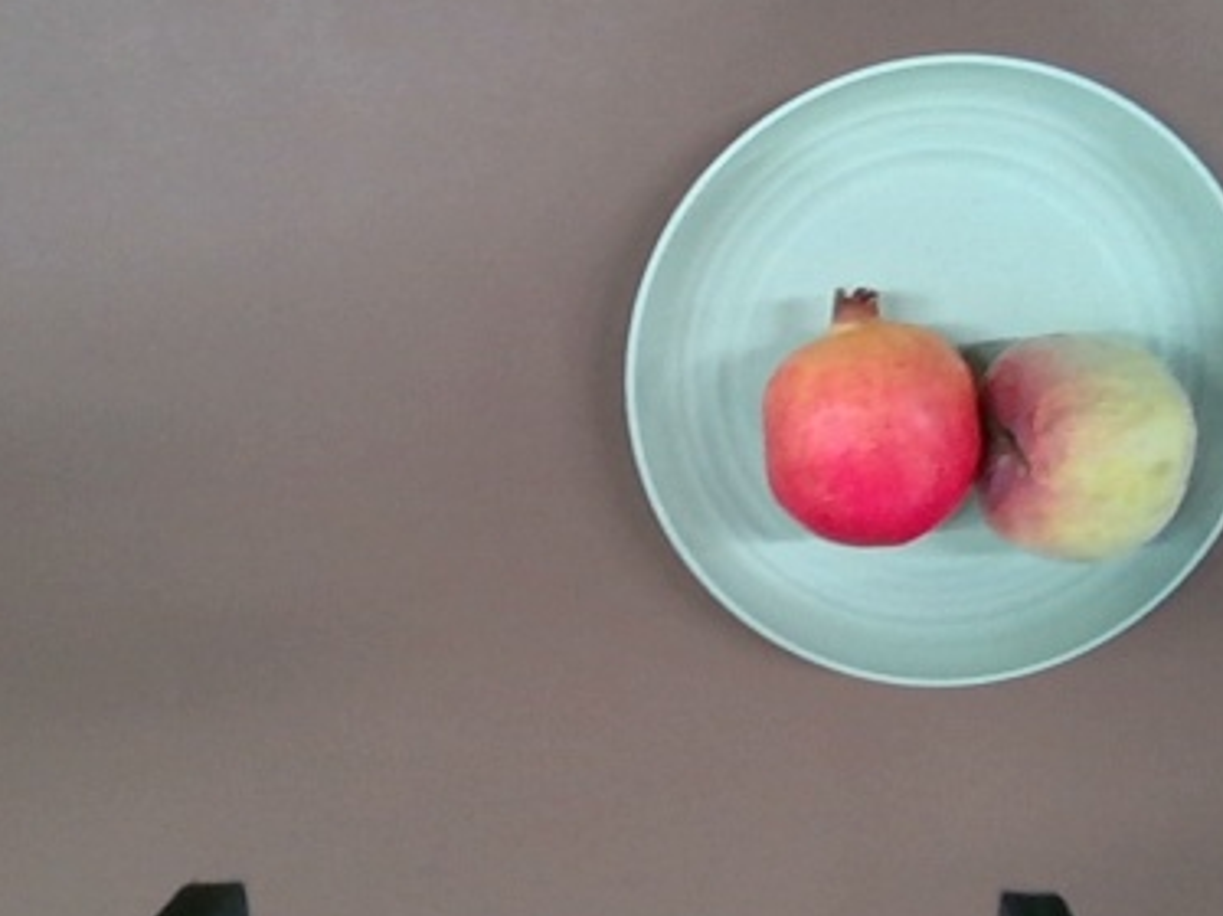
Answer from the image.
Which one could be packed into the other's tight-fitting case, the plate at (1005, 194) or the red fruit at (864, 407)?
the red fruit
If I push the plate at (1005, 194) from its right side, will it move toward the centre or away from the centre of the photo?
toward the centre
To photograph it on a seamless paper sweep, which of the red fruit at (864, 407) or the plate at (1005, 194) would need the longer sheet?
the plate
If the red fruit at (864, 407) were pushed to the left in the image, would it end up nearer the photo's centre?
yes
